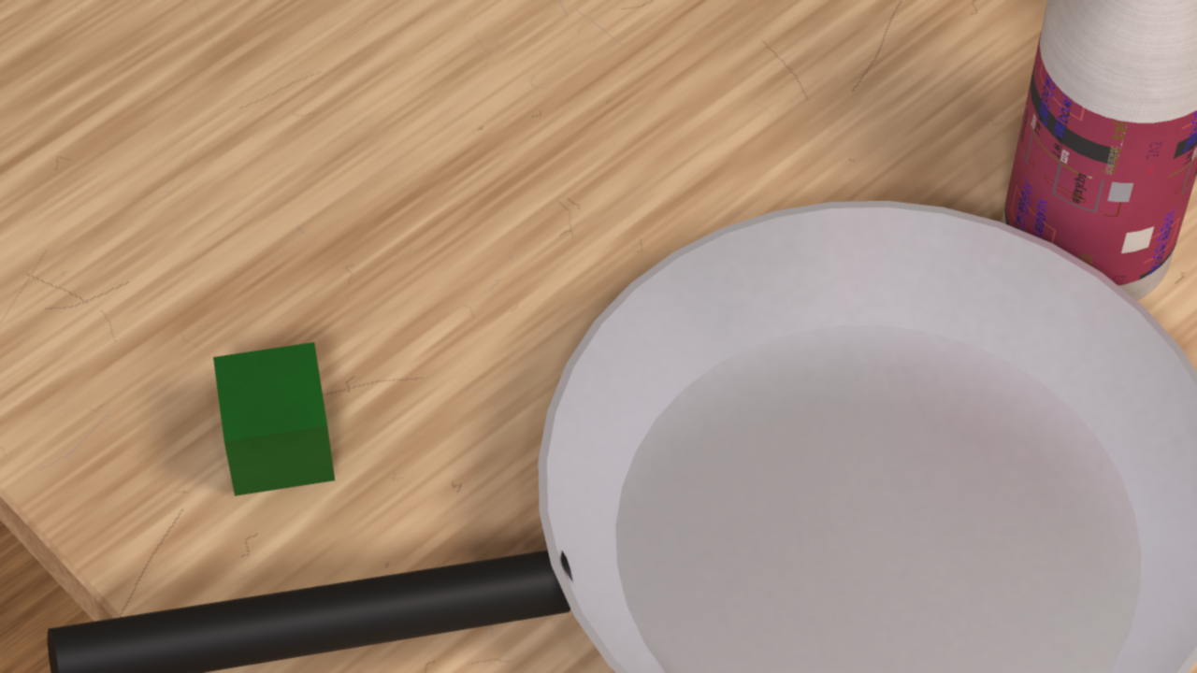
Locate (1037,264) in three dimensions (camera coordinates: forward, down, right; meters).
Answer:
(1.002, -0.026, 0.160)

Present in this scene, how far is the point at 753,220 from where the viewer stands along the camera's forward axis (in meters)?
1.005

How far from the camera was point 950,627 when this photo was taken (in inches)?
37.61

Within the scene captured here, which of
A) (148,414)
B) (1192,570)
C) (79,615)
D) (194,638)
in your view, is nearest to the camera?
(194,638)

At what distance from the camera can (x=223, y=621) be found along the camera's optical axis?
88.5 centimetres

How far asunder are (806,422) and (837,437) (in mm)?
13

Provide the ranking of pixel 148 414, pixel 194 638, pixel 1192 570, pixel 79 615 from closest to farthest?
1. pixel 194 638
2. pixel 1192 570
3. pixel 148 414
4. pixel 79 615

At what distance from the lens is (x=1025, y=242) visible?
1001 millimetres

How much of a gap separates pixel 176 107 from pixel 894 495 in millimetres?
328

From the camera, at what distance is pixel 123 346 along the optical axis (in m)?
1.026

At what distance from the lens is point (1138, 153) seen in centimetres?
96.0

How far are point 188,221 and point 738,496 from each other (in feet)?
0.797

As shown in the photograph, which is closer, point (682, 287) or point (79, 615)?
point (682, 287)

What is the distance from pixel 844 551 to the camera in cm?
97.2

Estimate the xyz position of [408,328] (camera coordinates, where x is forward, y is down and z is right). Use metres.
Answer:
(1.031, -0.003, -0.071)

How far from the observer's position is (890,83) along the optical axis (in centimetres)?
110.1

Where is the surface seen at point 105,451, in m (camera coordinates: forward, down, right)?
(0.999, 0.042, -0.179)

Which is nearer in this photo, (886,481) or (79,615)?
(886,481)

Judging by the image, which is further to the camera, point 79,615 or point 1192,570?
point 79,615

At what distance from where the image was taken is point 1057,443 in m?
0.999

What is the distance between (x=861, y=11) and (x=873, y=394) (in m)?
0.191

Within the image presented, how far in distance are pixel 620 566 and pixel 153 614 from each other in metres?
0.173

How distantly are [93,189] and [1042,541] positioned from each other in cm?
38.7
